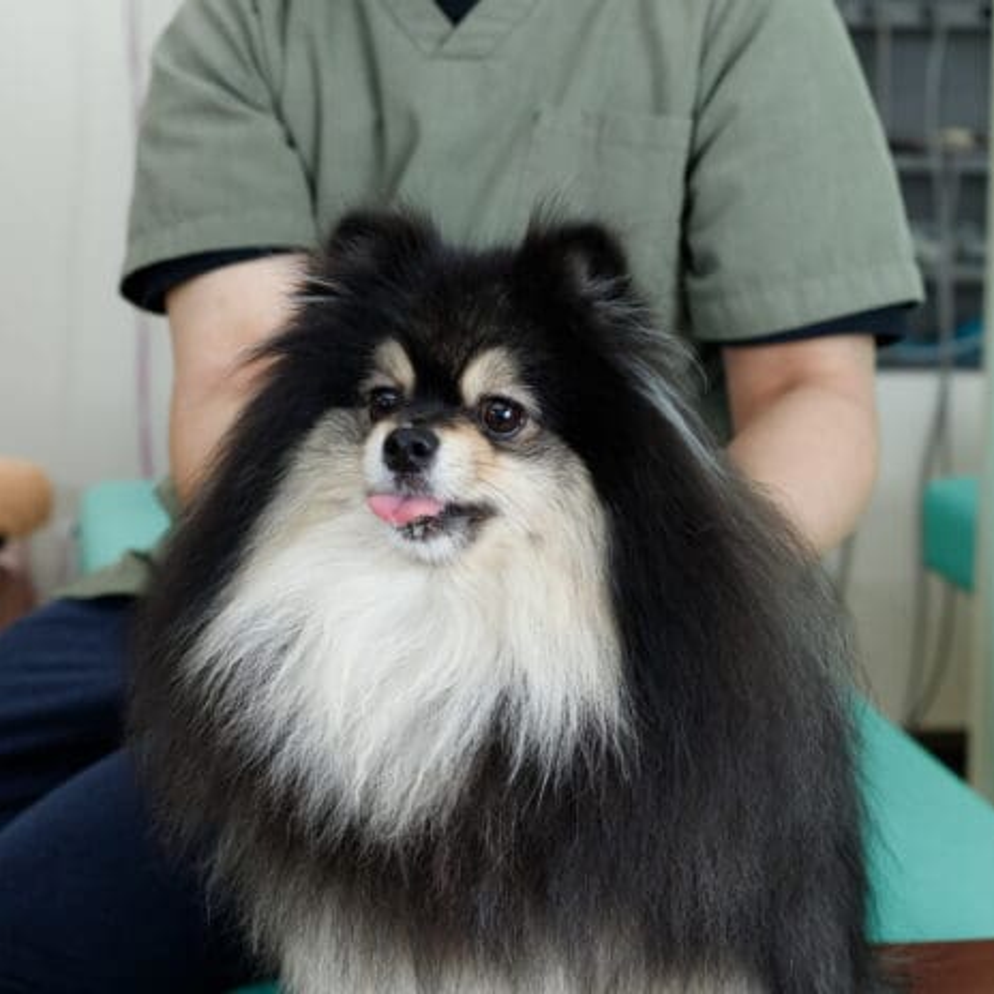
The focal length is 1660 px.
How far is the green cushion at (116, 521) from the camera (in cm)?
240.8
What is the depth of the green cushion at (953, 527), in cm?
252.3
